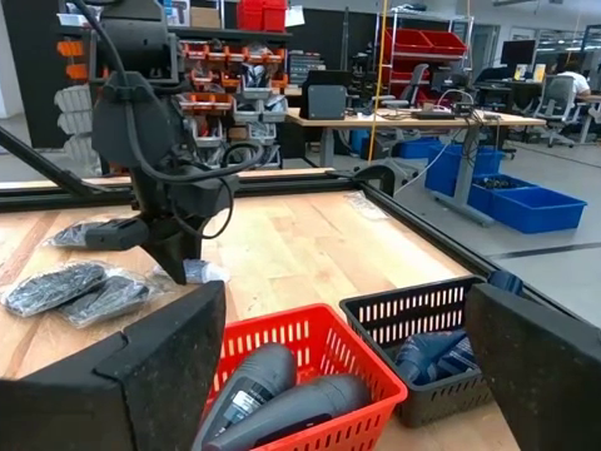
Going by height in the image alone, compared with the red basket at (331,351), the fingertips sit higher.
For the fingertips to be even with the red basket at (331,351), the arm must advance 0.17 m.
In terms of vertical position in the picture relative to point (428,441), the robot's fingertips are further up.
